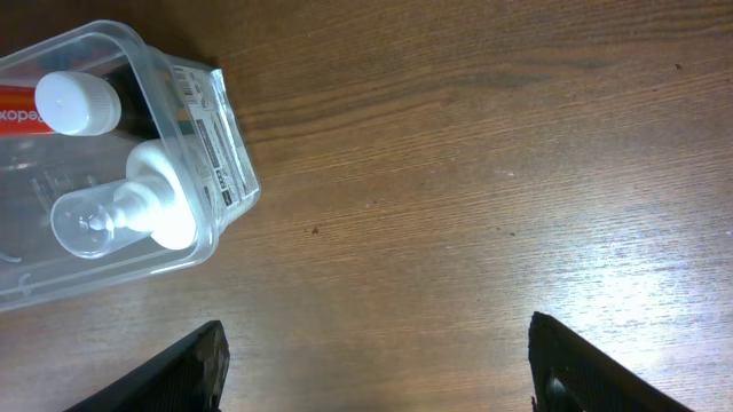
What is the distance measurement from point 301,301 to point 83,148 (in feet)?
0.744

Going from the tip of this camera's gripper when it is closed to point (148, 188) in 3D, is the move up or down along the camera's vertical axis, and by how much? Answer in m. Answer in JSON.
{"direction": "up", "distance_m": 0.043}

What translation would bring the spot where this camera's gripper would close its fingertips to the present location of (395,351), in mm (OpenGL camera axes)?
(28, -93, -227)

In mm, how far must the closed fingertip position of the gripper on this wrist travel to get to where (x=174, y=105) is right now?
173

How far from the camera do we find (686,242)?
0.861 ft

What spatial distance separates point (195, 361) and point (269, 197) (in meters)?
0.237

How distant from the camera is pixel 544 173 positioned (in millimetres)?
264

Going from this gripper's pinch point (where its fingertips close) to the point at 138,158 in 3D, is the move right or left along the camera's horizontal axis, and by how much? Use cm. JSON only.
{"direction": "left", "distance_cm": 12.0}

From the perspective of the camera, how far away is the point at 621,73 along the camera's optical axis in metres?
0.241

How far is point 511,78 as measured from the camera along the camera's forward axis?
251 millimetres

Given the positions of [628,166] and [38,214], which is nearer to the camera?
[628,166]

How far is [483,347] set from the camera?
30.8 centimetres

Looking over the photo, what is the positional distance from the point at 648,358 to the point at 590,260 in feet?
0.321

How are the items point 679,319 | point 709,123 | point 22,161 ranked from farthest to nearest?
1. point 22,161
2. point 679,319
3. point 709,123

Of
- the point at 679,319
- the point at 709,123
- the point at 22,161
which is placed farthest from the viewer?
the point at 22,161

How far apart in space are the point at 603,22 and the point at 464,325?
23.8cm

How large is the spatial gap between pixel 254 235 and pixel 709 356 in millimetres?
368

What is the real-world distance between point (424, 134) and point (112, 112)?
0.625 feet

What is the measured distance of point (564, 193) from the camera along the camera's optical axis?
0.266 meters

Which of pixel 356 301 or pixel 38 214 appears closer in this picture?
pixel 356 301

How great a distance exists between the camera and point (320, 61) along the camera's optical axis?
26.6cm

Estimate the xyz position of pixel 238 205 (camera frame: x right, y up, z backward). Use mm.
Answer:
(-84, 0, -252)

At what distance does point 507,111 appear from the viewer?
0.843ft

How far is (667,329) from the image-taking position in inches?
11.07

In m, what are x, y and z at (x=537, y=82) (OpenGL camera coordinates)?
(0.118, 0.082, -0.249)

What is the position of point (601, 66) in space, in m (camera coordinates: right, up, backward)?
(0.156, 0.090, -0.241)

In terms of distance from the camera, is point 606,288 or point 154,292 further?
point 154,292
